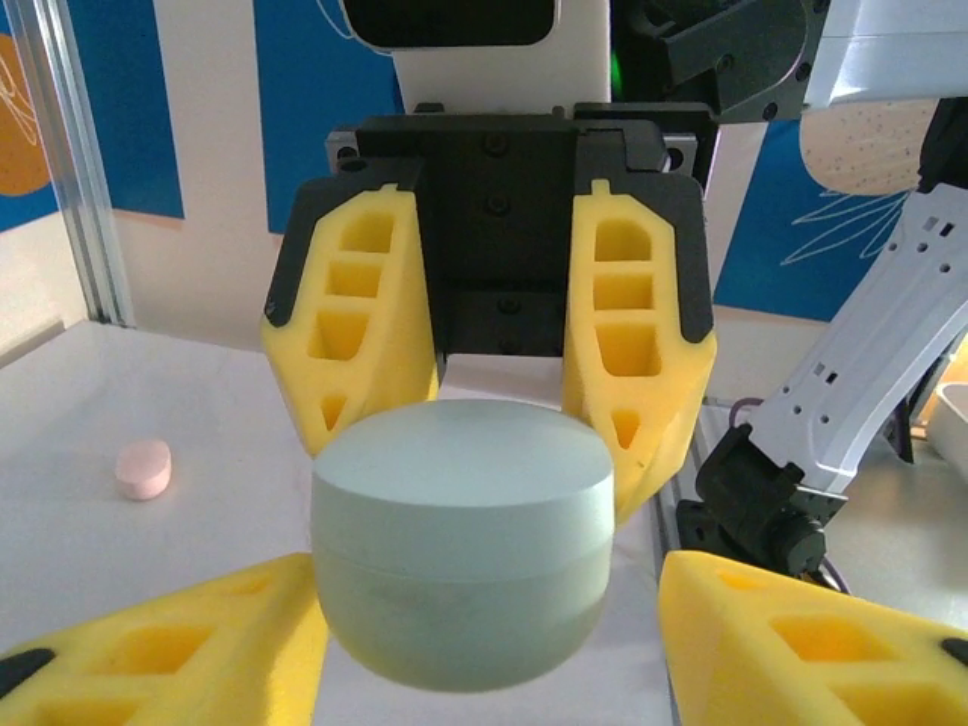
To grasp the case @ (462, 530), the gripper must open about 35 mm.
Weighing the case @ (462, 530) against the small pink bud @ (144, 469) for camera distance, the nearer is the case.
